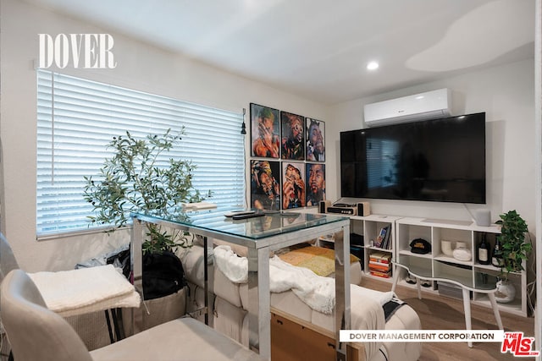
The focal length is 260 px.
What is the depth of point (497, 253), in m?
2.588
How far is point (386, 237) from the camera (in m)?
3.348
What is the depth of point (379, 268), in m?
3.391
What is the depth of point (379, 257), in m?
3.448
